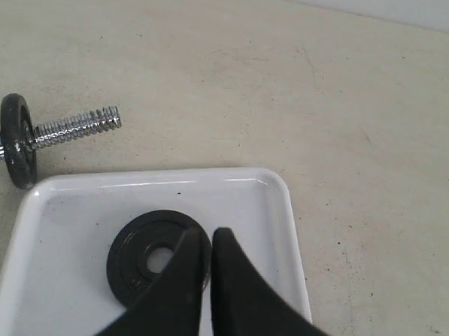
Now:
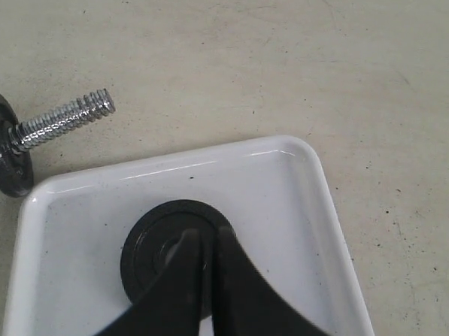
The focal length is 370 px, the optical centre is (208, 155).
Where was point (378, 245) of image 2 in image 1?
[328, 269]
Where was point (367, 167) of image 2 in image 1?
[327, 204]
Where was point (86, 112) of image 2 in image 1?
[97, 123]
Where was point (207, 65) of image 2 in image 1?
[204, 100]
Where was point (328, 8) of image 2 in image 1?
[311, 69]
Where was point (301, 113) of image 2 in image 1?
[279, 152]
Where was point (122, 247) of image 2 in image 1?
[110, 245]
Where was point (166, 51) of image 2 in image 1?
[170, 82]
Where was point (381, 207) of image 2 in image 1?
[334, 239]
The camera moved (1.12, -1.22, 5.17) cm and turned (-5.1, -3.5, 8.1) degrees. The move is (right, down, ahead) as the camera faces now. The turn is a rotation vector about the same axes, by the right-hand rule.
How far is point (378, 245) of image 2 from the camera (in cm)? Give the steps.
In image 1: (328, 269)
Lens distortion: small
Without the rotation = (328, 269) rotated by (5.1, 3.5, -8.1) degrees = (363, 217)
Disparity in y = 217 - 245 = -28 px
Pixels from centre = 217 - 155 = 62 px
Depth = (focal length * move down - pixels from centre * move ahead) / disparity = (370 * (-1.22) - 62 * 5.17) / (-28) = (-451.4 - 320.54) / (-28) = -771.94 / (-28) = 27.6 cm
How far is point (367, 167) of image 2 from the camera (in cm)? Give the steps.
In image 1: (327, 204)
Lens distortion: small
Without the rotation = (327, 204) rotated by (5.1, 3.5, -8.1) degrees = (355, 153)
Disparity in y = 153 - 167 = -14 px
Pixels from centre = 153 - 155 = -2 px
Depth = (focal length * move down - pixels from centre * move ahead) / disparity = (370 * (-1.22) - (-2) * 5.17) / (-14) = (-451.4 - (-10.34)) / (-14) = -441.06 / (-14) = 31.5 cm
